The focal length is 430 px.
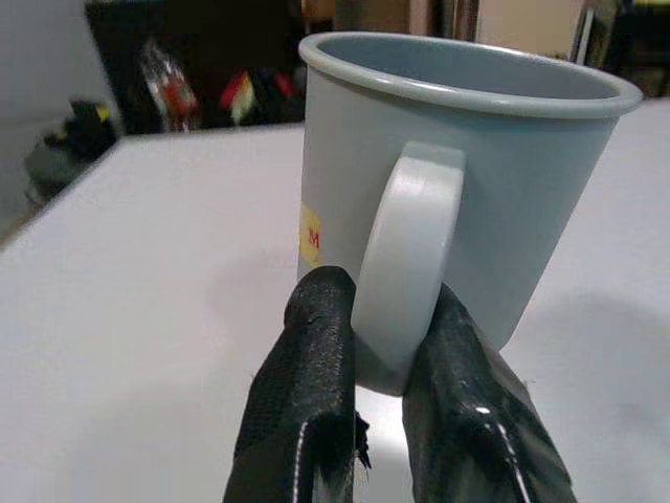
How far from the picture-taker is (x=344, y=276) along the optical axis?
0.271ft

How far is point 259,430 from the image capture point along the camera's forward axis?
61 mm

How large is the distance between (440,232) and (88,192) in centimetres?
47.5

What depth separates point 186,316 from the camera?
266 mm

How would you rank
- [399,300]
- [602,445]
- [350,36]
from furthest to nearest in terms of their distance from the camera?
[602,445], [350,36], [399,300]

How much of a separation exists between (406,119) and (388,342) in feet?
0.145

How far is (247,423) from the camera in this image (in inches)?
2.46

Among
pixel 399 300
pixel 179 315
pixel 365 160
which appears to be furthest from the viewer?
pixel 179 315

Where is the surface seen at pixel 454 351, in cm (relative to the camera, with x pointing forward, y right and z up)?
(6.5, 1.8, -1.5)

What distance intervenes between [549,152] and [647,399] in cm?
17.4

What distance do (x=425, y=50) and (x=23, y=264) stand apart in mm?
347

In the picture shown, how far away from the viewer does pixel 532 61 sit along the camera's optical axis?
5.42 inches

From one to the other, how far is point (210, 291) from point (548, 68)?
0.755ft

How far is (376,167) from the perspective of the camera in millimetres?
97

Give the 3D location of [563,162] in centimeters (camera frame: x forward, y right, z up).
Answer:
(9.4, 5.0, 2.0)

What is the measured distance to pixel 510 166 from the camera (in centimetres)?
8.8

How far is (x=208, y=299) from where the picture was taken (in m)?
0.279

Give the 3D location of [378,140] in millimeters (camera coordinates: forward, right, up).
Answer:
(93, 9, 24)

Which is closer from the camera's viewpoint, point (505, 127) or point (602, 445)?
point (505, 127)

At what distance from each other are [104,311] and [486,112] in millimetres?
276

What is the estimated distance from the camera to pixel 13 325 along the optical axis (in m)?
0.274

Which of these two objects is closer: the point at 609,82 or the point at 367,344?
the point at 367,344

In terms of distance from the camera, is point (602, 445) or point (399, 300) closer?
point (399, 300)
